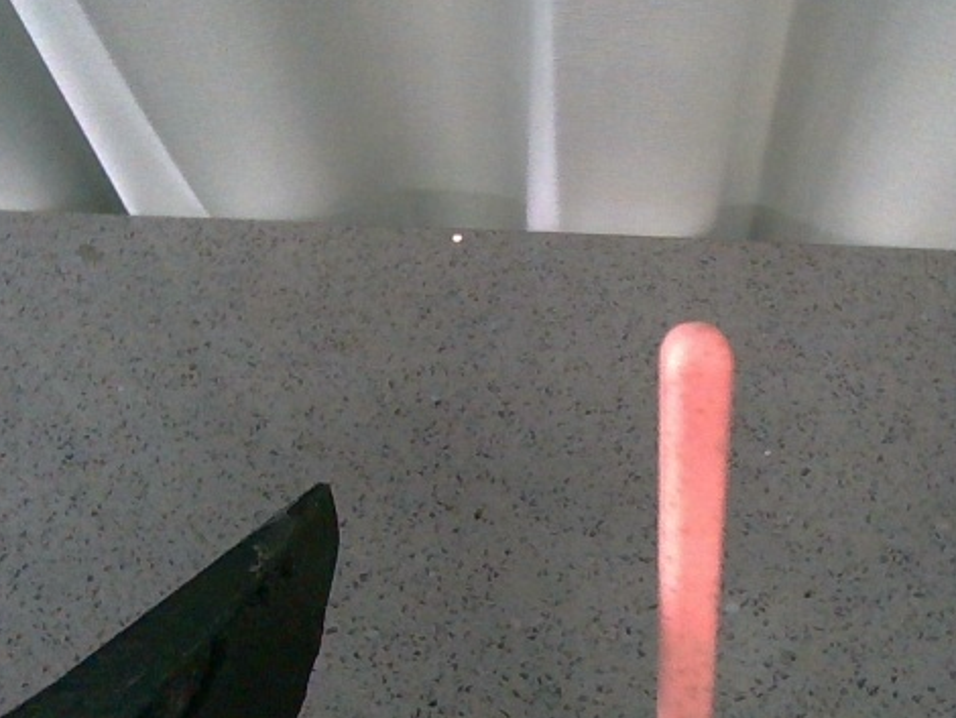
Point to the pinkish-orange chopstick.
(x=694, y=558)

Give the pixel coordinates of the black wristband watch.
no black wristband watch in this image

